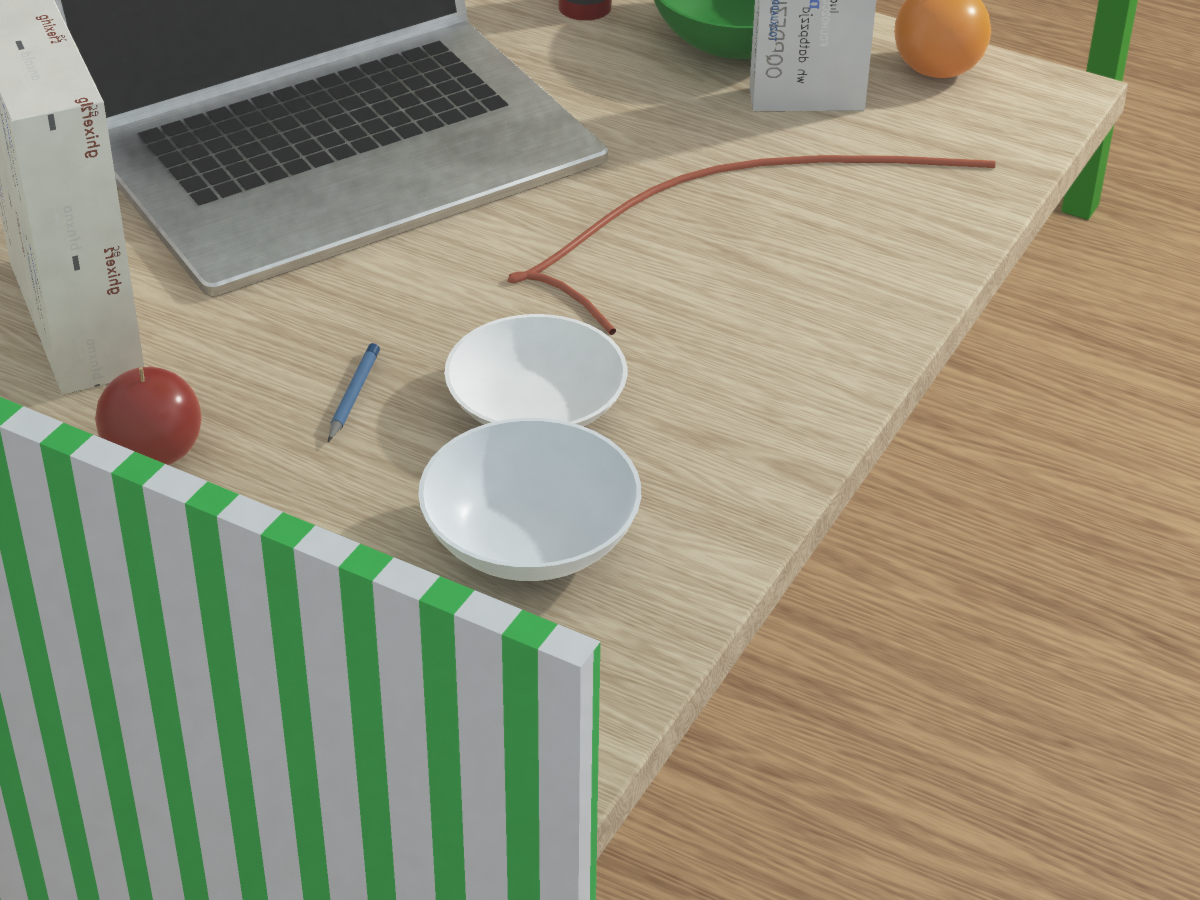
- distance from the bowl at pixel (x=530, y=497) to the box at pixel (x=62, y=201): 1 foot
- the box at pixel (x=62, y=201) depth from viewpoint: 5 feet
